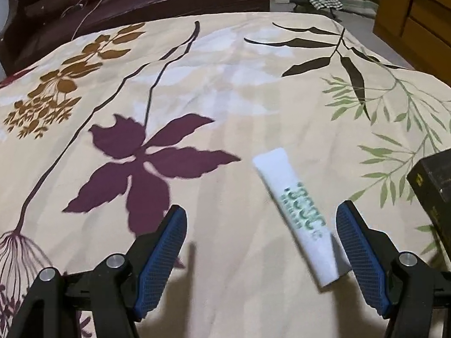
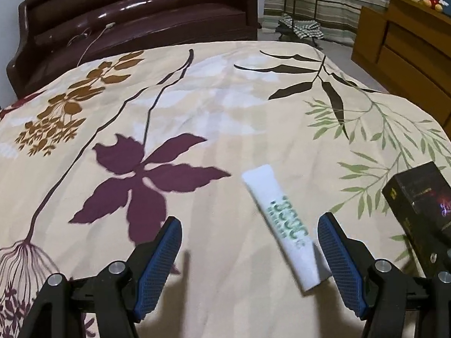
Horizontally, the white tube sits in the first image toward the right.
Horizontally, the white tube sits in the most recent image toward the right.
